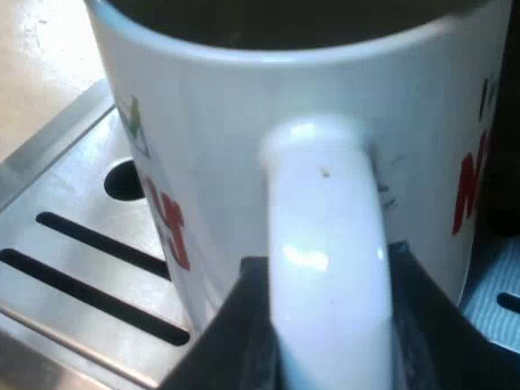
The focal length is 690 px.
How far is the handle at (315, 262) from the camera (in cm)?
9.2
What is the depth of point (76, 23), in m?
0.39
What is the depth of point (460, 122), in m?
0.14
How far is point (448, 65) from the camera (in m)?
0.12
